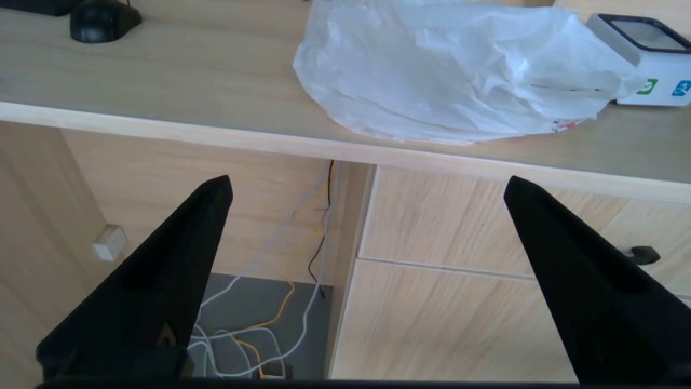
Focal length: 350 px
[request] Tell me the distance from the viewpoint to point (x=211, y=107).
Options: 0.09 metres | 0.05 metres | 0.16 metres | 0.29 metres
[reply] 0.29 metres
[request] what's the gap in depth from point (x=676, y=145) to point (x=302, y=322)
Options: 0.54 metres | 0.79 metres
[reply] 0.79 metres
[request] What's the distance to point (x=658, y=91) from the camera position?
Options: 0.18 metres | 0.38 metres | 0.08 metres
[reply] 0.38 metres
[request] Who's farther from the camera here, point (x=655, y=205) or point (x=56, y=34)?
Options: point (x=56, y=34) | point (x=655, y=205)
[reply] point (x=56, y=34)
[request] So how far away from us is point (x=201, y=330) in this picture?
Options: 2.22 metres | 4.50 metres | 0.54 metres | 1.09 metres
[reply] 1.09 metres
